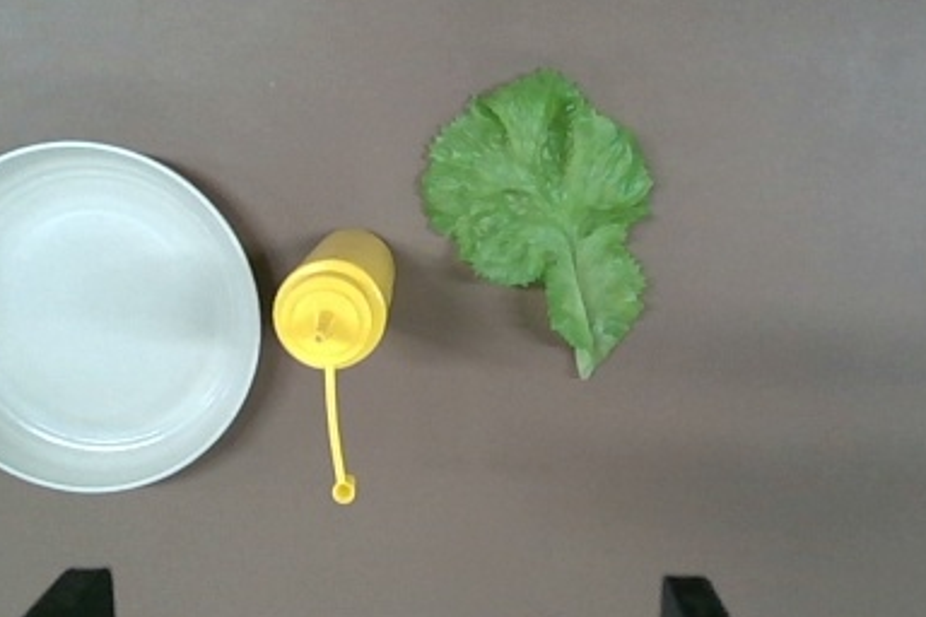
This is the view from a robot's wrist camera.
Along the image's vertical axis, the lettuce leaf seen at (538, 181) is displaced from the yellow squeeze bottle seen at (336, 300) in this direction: up.
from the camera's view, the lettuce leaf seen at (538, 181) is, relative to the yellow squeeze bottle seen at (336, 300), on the right.
